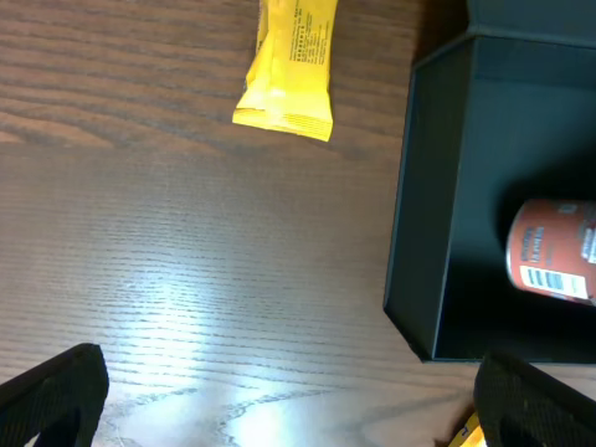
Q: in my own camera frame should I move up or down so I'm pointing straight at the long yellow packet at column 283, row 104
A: Up
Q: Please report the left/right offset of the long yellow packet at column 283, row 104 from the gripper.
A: Left 0.3 cm
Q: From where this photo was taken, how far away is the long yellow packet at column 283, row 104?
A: 25.8 cm
